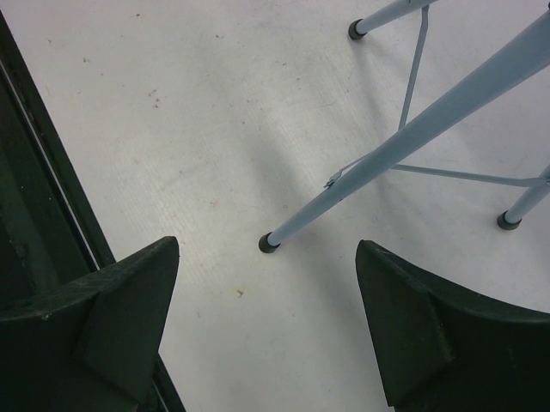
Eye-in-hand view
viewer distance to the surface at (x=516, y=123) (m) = 0.377
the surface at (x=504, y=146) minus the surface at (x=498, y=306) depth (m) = 0.299
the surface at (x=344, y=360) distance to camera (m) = 0.356
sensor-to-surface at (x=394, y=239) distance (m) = 0.367
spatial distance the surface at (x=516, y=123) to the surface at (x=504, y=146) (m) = 0.030
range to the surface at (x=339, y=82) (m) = 0.384
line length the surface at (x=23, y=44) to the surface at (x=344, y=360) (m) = 0.512
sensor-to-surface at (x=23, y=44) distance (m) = 0.394
